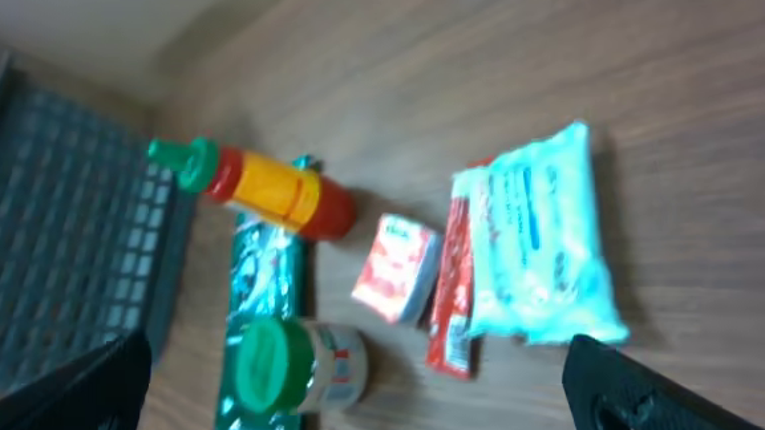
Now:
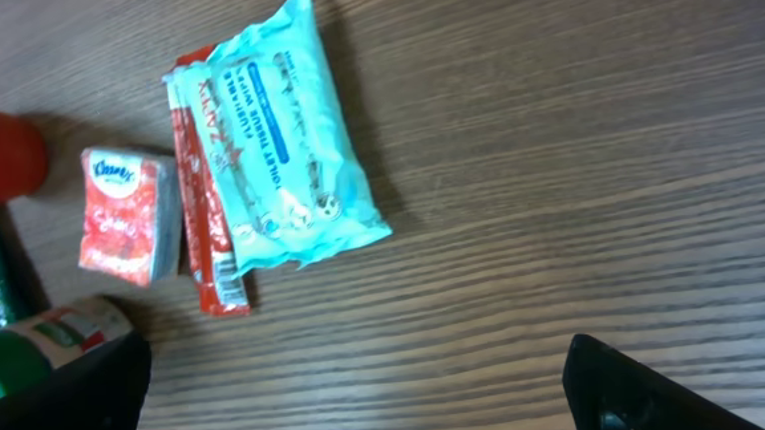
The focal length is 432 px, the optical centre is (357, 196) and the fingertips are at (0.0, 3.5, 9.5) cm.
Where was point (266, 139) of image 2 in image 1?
[524, 227]
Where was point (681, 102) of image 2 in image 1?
out of view
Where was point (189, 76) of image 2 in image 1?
[473, 173]
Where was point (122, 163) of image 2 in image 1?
[406, 228]
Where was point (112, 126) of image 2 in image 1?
[405, 205]
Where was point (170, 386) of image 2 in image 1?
[377, 426]
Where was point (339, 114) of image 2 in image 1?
[595, 221]
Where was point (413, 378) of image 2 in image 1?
out of view
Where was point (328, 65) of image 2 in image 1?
[593, 181]
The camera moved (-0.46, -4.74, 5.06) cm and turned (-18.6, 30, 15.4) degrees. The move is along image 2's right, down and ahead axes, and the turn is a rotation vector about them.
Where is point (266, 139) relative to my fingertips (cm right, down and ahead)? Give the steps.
Match in image 1: (524, 227)
Lens distortion: small
Without the rotation = (524, 227) rotated by (18.6, -30, -15.4) degrees = (275, 70)
Parallax in y = 70 − 139 = -69 px
Pixels from centre = 70 − 196 = -126 px
Depth = (focal length × move down − pixels from centre × move ahead) ÷ parallax = (432 × (-4.74) − (-126) × 5.06) ÷ (-69) = (-2047.68 − (-637.56)) ÷ (-69) = -1410.12 ÷ (-69) = 20.4 cm
Right of the camera = (x − centre x) × depth ÷ focal length = (266 − 357) × 20.4 ÷ 432 = -4.3 cm
Down from the camera = (y − centre y) × depth ÷ focal length = (139 − 196) × 20.4 ÷ 432 = -2.7 cm
From the fingertips = (right, down, depth) − fingertips = (-4.3, -2.7, 20.4) − (0.0, 3.5, 9.5) = (-4.3, -6.2, 10.9) cm
Is that point where the fingertips would close? no
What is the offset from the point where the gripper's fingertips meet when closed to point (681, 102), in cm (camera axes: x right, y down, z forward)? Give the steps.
Match in image 1: out of view, so can't triangulate
Depth by eye ≈ 18.3 cm
Right of the camera ≈ 13.9 cm
Down from the camera ≈ -4.0 cm
From the fingertips = (right, down, depth) − fingertips = (13.9, -4.0, 18.3) − (0.0, 3.5, 9.5) = (13.9, -7.5, 8.8) cm
Is that point where the fingertips would close? no
